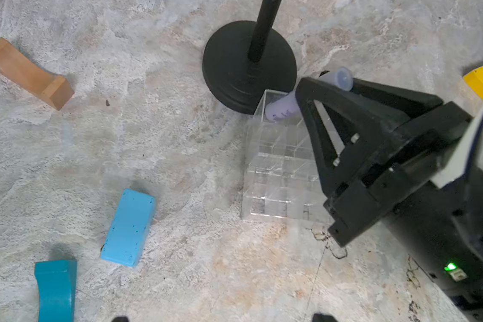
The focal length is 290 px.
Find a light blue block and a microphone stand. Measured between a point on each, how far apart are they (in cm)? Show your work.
Light blue block: pixel (127, 228), depth ≈ 24.0 cm
Microphone stand: pixel (248, 62), depth ≈ 32.0 cm
Gap in the image plane ≈ 19.1 cm
Depth gap = 32.0 - 24.0 = 8.0 cm
Straight-line distance = √(gap in the image plane² + depth gap²) = √(19.1² + 8.0²) = 20.7 cm
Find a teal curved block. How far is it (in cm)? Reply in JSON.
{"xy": [53, 319], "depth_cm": 23.1}
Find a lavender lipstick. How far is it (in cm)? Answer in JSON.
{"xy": [282, 109], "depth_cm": 23.7}
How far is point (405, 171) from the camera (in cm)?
13.8
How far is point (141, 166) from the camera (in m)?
0.288
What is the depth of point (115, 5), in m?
0.339
